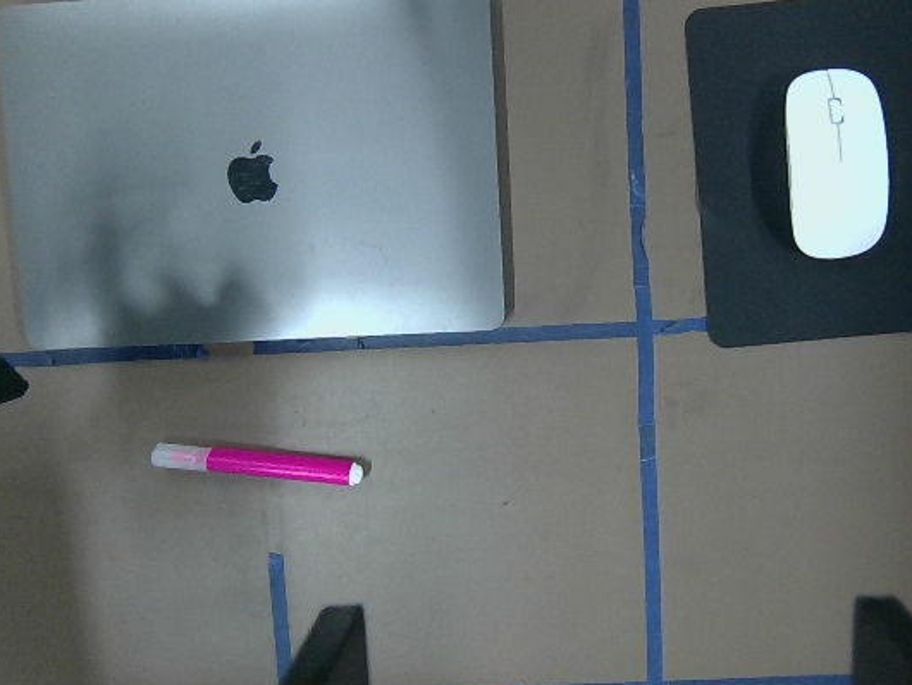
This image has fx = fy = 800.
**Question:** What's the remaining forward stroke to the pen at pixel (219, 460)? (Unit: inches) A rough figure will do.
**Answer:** I'd say 13in.

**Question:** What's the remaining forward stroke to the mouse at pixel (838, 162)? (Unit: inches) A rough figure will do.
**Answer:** I'd say 13in.

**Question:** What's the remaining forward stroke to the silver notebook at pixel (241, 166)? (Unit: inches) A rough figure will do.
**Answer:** I'd say 13in.

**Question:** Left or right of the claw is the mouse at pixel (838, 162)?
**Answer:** Right, no doubt.

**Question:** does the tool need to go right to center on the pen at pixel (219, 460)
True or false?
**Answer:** False

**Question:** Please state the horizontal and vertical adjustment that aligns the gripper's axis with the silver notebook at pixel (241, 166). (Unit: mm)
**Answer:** Move 199mm to the left and 125mm up.

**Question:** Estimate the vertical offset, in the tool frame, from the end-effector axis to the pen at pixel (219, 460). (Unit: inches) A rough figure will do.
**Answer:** Go 2in down.

